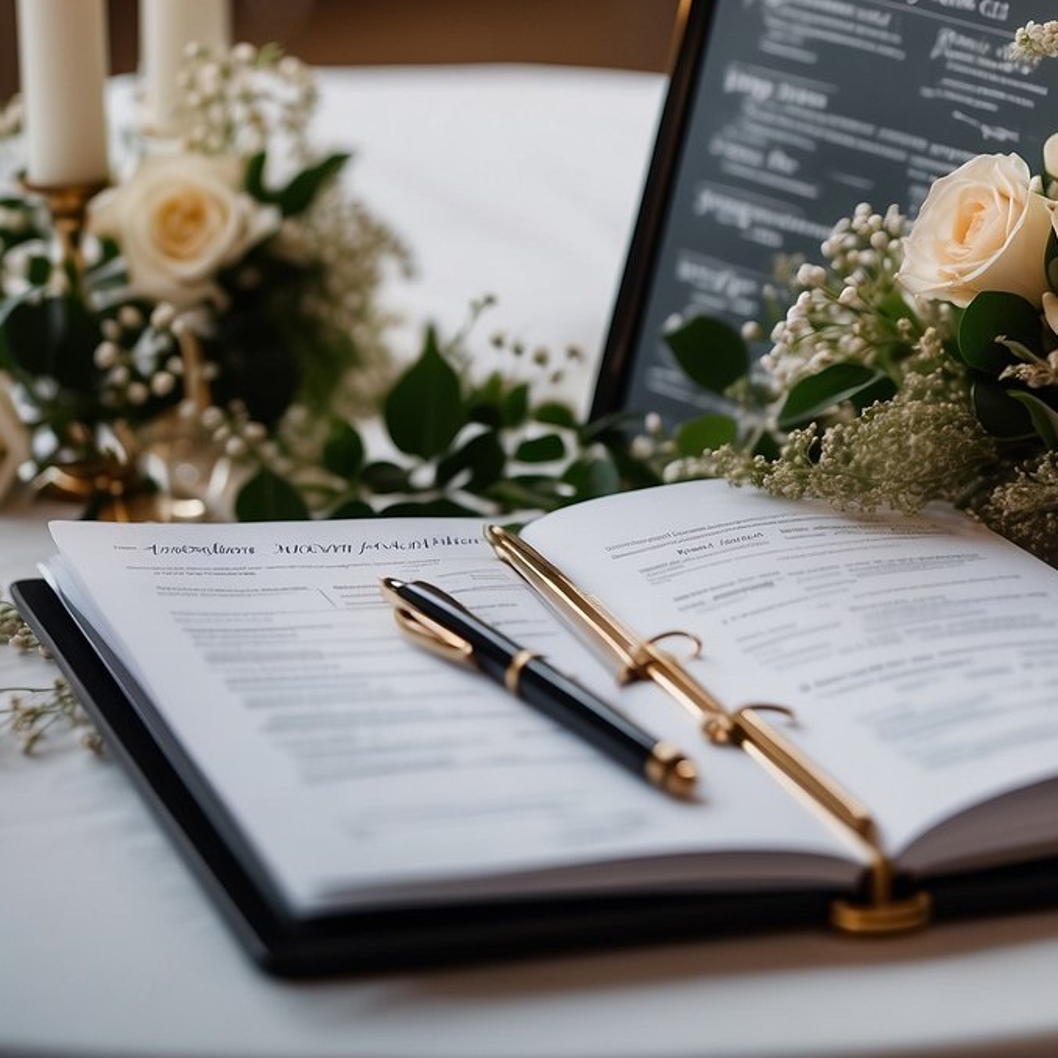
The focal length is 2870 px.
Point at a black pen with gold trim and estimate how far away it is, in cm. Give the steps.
Position in the image: (532, 683)
Edge pixels: (380, 580), (691, 784)
Size in the image = sqrt((691 - 380)**2 + (784 - 580)**2) = 372 px
Physical size ~ 11.2 cm
Depth = focal length * physical size / size in the image = 2870 * 11.2 / 372 = 86.4 cm
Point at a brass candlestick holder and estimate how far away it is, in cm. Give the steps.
Position in the image: (100, 446)
Edge pixels: (59, 186), (119, 518)
Size in the image = sqrt((119 - 59)**2 + (518 - 186)**2) = 337 px
Physical size ~ 13.8 cm
Depth = focal length * physical size / size in the image = 2870 * 13.8 / 337 = 117.5 cm
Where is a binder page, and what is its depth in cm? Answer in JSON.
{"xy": [938, 669], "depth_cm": 87.2}
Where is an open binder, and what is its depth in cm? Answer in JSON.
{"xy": [731, 730], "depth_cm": 84.6}
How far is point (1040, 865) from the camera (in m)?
0.81
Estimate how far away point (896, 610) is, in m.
0.91
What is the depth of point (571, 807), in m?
0.81
